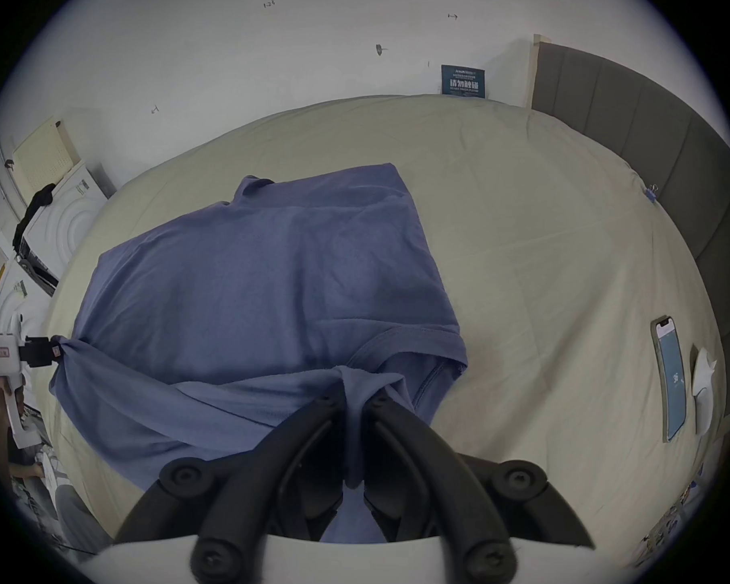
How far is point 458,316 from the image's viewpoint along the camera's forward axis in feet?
0.505

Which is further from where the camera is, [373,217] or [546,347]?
[373,217]

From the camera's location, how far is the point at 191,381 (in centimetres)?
13.0

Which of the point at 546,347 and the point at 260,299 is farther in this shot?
the point at 260,299

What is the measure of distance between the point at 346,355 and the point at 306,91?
917 millimetres

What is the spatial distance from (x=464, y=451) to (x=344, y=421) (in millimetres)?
85

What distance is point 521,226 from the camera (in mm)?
190

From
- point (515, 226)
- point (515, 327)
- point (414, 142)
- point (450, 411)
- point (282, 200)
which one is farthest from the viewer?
point (414, 142)

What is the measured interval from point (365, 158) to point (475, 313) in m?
0.253

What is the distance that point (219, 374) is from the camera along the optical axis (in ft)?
0.465

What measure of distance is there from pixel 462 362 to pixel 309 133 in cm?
48.1

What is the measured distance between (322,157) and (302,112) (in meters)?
0.417

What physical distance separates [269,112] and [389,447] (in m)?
1.012

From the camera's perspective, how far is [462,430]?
11.5 cm

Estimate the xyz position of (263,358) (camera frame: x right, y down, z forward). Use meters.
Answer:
(-0.071, 0.048, 0.148)

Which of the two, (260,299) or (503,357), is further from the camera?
(260,299)

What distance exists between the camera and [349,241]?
0.192 meters

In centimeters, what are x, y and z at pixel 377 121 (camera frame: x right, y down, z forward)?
(2.7, -34.6, 38.2)

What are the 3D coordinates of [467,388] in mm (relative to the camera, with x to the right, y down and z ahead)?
(65, 61, 128)

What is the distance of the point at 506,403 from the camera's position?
119mm

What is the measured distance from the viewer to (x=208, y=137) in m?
0.676

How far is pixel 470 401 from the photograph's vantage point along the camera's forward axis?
124 millimetres

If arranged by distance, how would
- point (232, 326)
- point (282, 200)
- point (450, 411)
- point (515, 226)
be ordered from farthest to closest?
1. point (282, 200)
2. point (515, 226)
3. point (232, 326)
4. point (450, 411)
